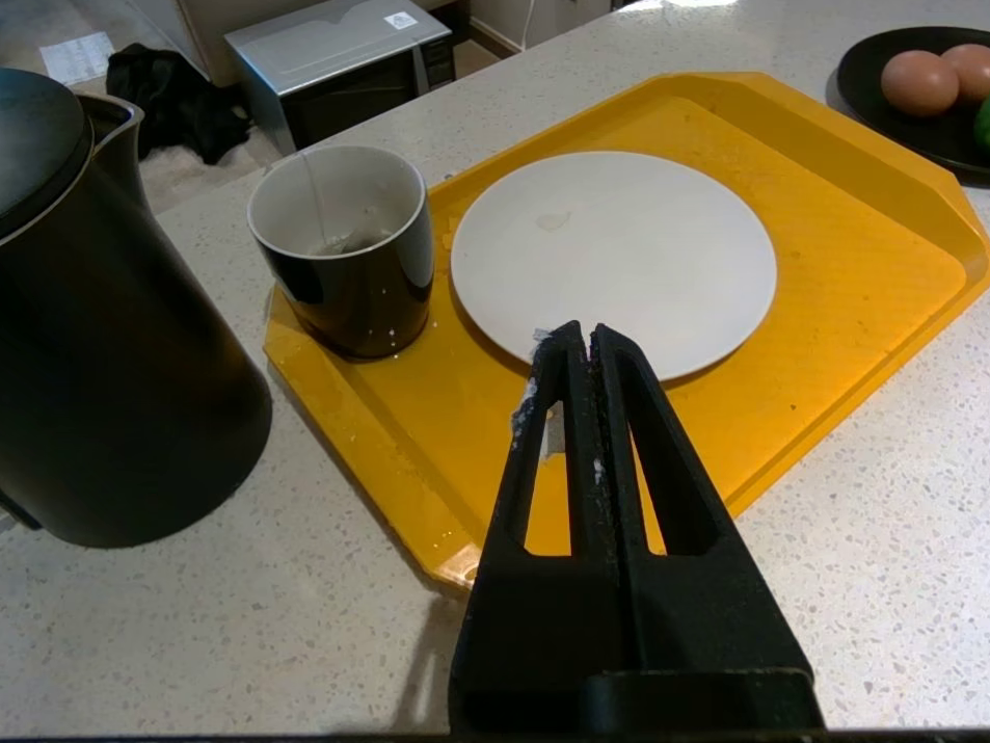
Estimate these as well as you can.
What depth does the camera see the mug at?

380 mm

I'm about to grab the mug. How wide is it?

84 mm

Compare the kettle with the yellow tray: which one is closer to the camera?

the kettle

